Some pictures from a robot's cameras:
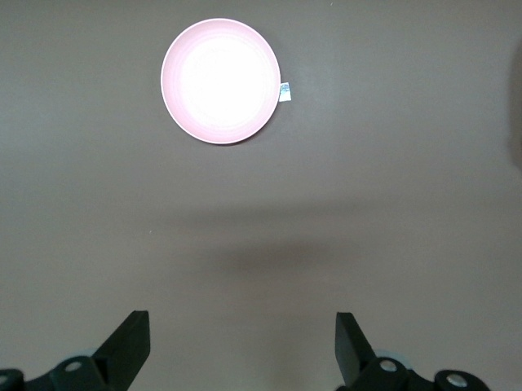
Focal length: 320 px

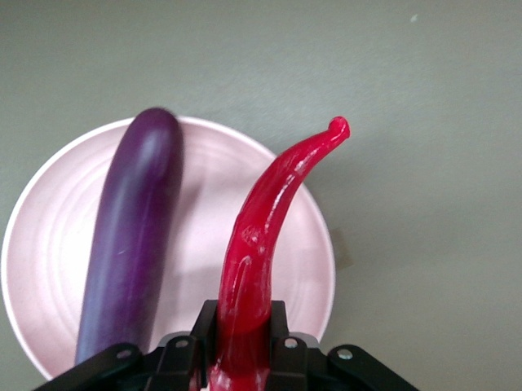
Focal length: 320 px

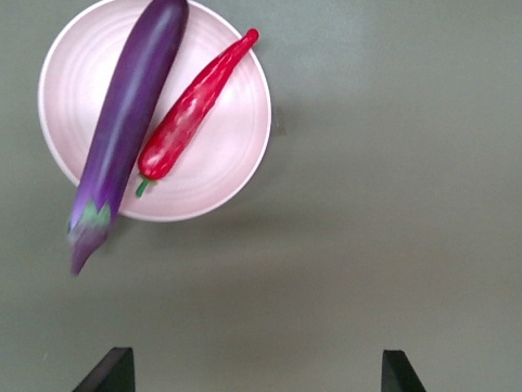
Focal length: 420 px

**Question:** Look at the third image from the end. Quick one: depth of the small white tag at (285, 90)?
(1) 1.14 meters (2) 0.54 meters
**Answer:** 2

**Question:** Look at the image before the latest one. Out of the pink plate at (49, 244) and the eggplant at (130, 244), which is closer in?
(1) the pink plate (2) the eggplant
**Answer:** 2

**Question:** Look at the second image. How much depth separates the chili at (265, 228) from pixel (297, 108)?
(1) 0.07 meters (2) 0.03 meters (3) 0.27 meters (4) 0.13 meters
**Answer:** 1

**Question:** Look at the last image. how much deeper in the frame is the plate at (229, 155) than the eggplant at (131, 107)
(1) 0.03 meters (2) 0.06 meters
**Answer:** 2

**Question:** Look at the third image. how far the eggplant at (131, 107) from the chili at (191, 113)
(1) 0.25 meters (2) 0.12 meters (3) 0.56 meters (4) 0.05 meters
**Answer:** 4

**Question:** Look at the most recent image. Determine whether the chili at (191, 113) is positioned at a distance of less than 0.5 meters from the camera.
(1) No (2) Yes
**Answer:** 2

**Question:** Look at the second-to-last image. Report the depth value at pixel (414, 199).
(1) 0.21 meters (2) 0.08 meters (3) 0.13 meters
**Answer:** 1

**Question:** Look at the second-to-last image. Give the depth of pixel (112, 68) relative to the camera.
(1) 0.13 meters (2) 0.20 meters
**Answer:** 2

